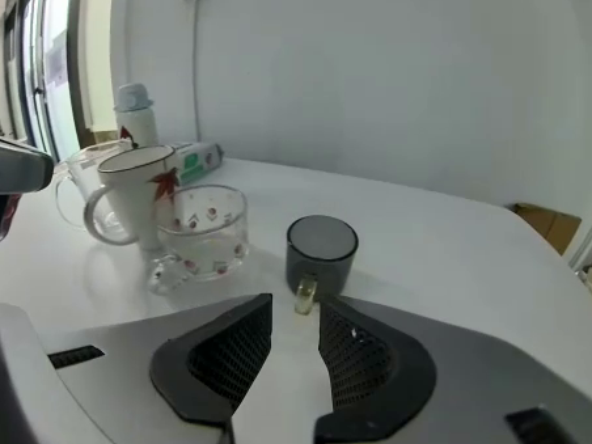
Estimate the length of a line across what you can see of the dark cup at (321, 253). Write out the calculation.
True size ≈ 6.3 cm
Endpoints: (320, 296), (323, 215)
Size in the image = √((323 - 320)² + (296 - 215)²) = 81 px
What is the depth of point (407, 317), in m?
0.137
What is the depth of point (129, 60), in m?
0.480
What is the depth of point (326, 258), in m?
0.125
